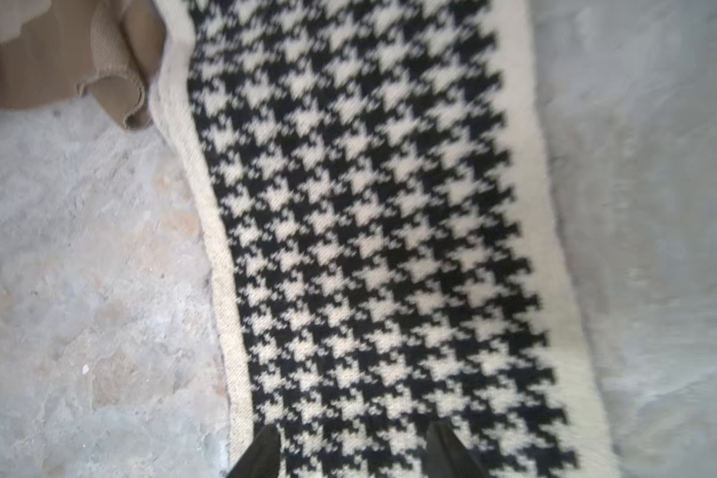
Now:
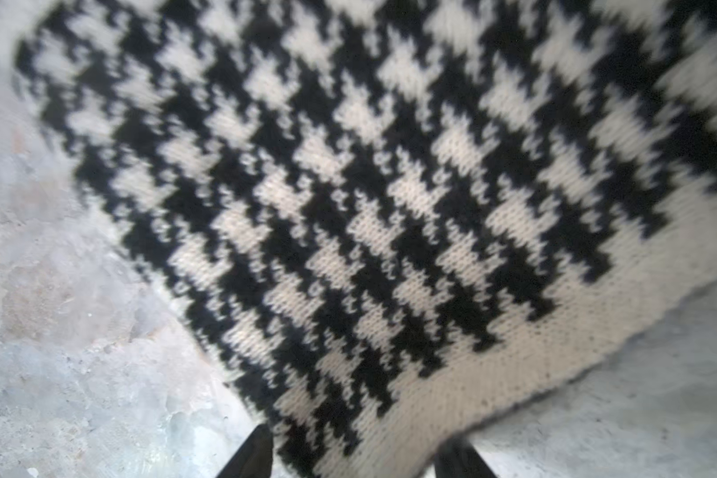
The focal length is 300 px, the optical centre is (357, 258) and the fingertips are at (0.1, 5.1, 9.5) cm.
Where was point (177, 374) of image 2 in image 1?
[204, 408]
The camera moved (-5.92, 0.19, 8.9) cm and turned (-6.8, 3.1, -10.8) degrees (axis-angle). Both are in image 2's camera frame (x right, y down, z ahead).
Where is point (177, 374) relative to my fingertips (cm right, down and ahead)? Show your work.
Same point in image 1: (204, 408)
Lens distortion: small, but non-square pixels can throw off triangulation
Estimated depth ≈ 14.9 cm
Right of the camera ≈ -8.9 cm
Down from the camera ≈ 5.4 cm
From the fingertips = (right, down, depth) - fingertips = (-8.9, 5.4, 14.9) - (0.1, 5.1, 9.5) = (-9.0, 0.3, 5.4) cm
Between the fingers? no
